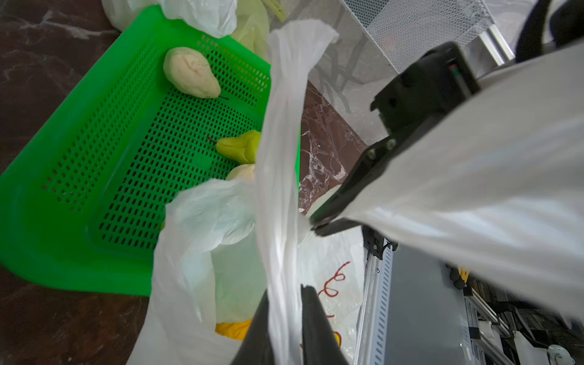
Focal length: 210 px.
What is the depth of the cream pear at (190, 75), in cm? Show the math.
Physical span ≈ 6.9 cm
Edge pixels: (177, 89), (206, 60)
Span in the image = √((206 − 177)² + (89 − 60)²) = 41 px
Distance = focal length × physical span / span in the image = 210 × 6.9 / 41 = 35.3 cm
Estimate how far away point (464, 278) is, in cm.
69.2
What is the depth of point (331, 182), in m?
0.53
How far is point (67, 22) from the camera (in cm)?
30.9
